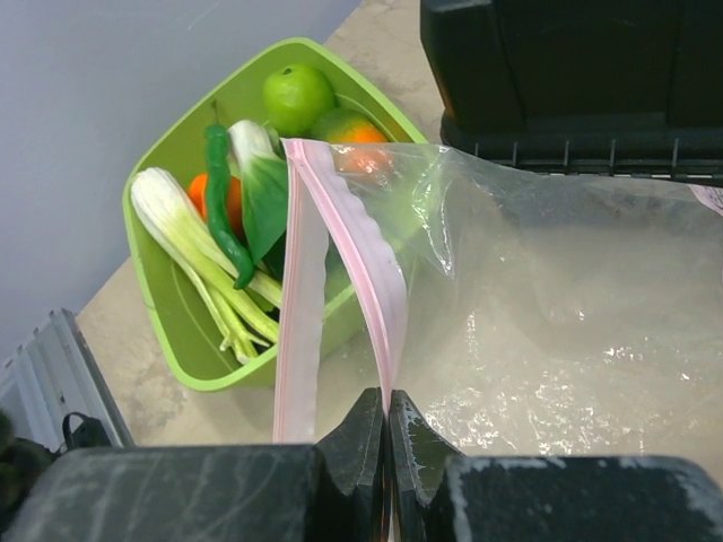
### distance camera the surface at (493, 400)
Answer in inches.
Approximately 9.1 inches.

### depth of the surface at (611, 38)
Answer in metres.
Approximately 0.222 metres.

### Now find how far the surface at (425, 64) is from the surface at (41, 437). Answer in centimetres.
Approximately 59.6 centimetres.

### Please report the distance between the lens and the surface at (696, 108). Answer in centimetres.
Approximately 23.0 centimetres.

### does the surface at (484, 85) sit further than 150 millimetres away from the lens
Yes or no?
Yes.

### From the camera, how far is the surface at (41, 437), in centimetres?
Approximately 55.7 centimetres.

